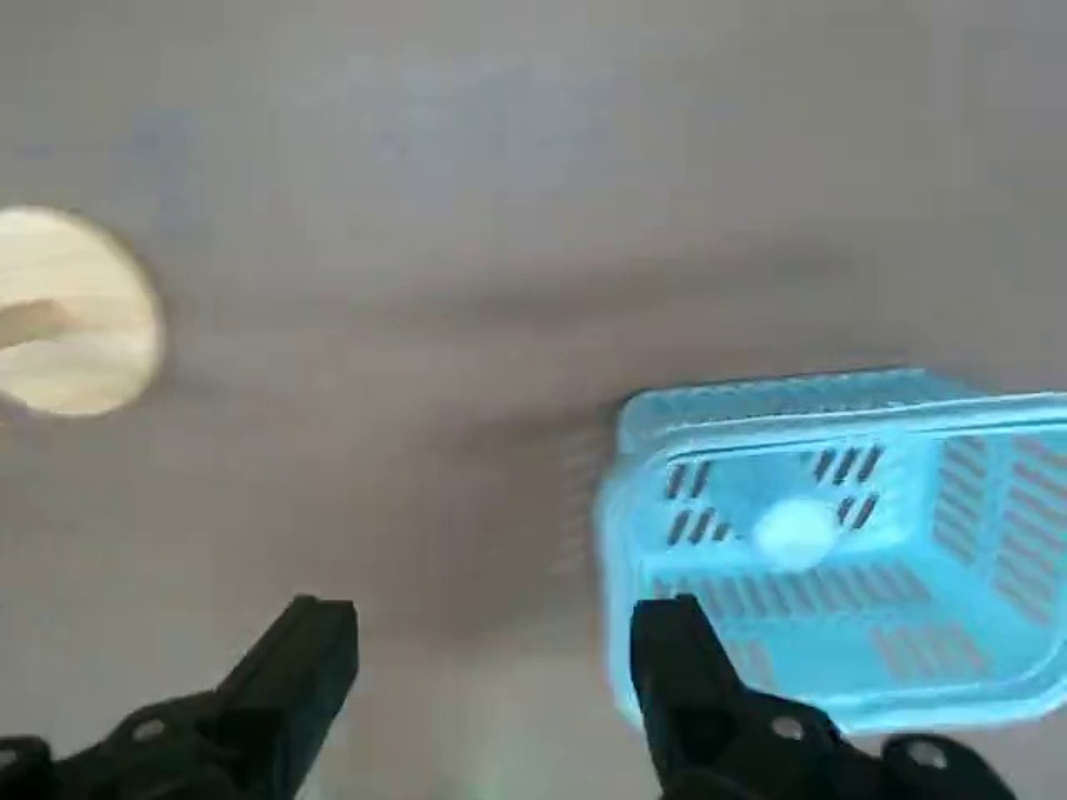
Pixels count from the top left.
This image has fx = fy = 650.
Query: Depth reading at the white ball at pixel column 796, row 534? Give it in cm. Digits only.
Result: 41.7
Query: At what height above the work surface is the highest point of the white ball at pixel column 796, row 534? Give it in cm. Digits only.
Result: 8.4
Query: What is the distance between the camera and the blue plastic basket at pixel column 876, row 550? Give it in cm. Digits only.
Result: 51.5
